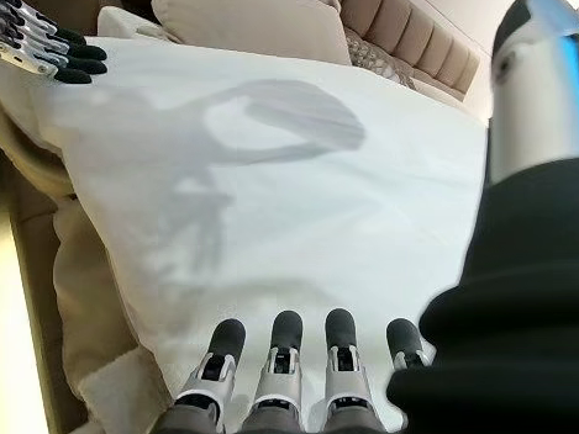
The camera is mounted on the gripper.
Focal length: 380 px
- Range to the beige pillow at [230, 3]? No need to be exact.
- 37 inches
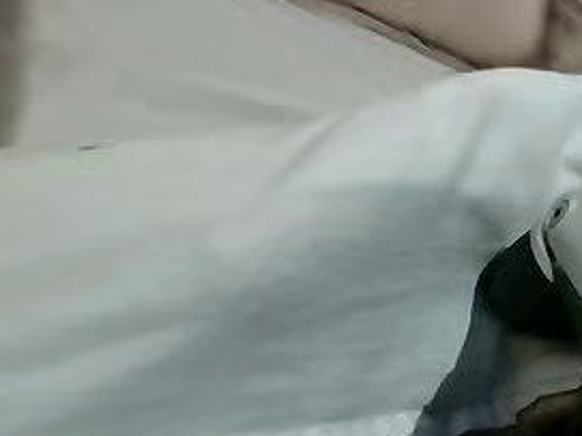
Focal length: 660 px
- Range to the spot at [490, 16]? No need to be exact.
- 36 inches
